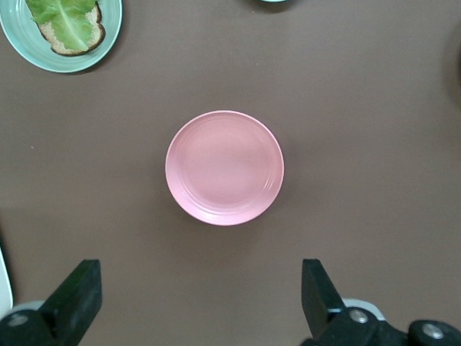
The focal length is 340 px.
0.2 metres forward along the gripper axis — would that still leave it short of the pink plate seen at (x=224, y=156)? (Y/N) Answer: Y
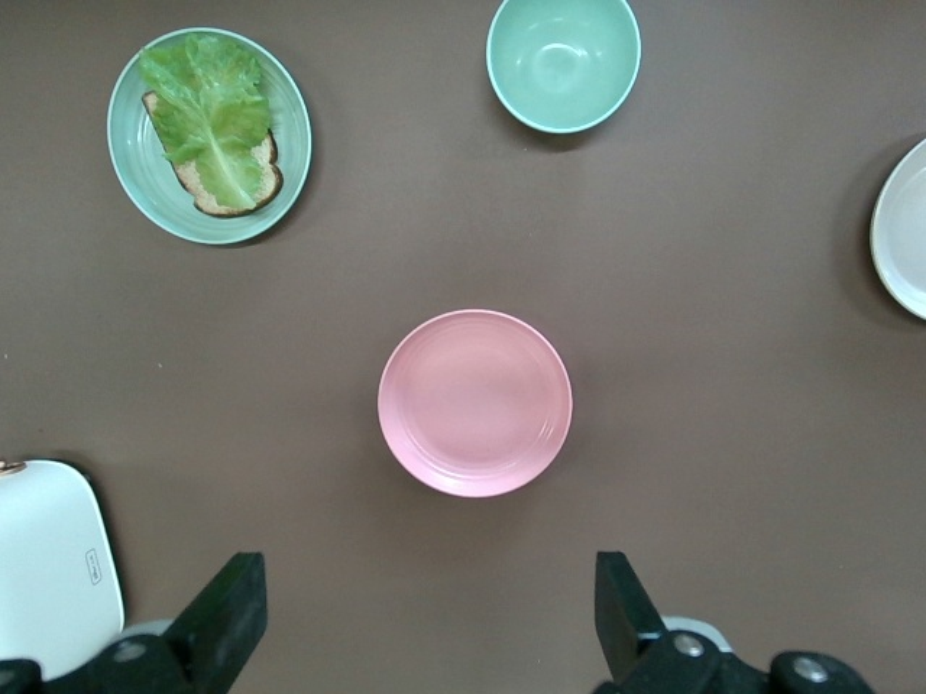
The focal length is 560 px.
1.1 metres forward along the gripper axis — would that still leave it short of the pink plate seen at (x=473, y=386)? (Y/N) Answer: N
